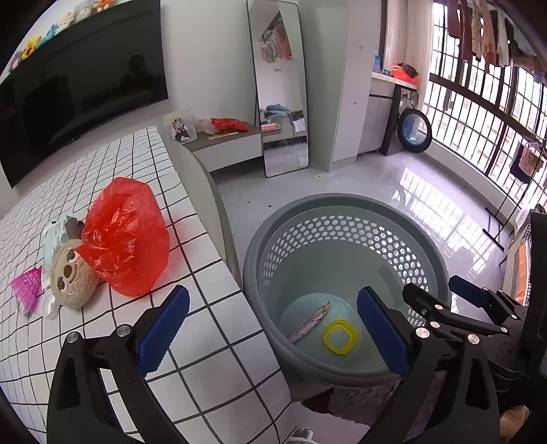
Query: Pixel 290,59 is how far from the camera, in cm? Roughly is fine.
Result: 114 centimeters
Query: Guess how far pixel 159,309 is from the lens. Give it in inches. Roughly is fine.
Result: 3 inches
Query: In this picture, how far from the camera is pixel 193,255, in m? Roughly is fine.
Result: 0.19 meters
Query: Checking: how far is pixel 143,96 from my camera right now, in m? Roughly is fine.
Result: 0.90 meters
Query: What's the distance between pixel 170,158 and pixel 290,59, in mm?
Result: 1375 millimeters
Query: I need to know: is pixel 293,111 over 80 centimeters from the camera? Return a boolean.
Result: true
